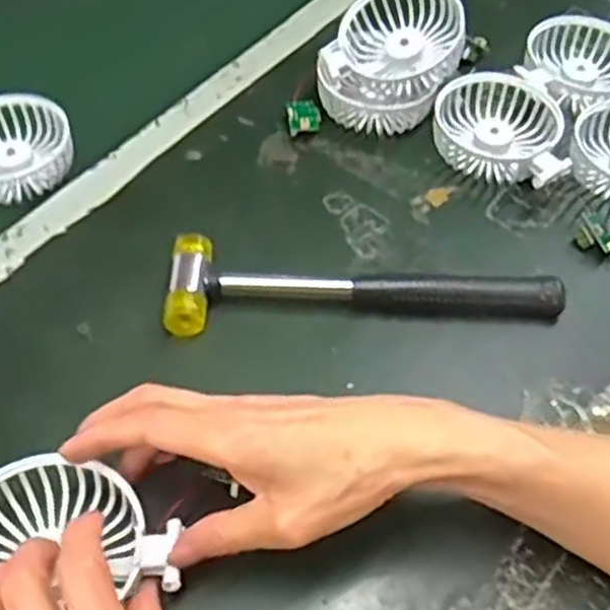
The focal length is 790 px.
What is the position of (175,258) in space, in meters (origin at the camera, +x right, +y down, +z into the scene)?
(-0.079, -0.029, 0.484)

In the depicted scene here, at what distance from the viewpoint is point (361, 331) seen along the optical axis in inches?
18.55

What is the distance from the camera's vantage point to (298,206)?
53.7 centimetres

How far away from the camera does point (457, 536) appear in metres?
0.411

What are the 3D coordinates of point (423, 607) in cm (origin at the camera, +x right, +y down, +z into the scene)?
(5.8, 14.8, 38.6)

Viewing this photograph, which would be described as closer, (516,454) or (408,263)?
(516,454)

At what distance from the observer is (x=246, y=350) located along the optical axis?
0.467 meters

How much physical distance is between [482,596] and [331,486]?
0.112 meters

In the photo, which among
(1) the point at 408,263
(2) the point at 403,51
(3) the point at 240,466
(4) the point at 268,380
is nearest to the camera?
(3) the point at 240,466

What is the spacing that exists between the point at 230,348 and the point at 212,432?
124 millimetres

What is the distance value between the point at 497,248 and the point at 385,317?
0.333ft

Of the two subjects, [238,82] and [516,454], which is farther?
[238,82]

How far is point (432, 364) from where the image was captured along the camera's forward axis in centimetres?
46.7

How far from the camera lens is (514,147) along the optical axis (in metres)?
0.568

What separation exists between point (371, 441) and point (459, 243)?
0.704 ft

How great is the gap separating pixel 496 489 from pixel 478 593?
0.069m

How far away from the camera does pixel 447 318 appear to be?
18.87 inches

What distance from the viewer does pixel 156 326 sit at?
1.552ft

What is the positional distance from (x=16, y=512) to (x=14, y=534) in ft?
0.035

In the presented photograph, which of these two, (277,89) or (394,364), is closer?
(394,364)

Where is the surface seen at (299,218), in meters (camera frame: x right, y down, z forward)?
(-0.003, -0.058, 0.530)

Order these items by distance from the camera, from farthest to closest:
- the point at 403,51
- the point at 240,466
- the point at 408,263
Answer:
the point at 403,51 > the point at 408,263 > the point at 240,466

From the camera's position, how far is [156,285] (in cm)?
49.0
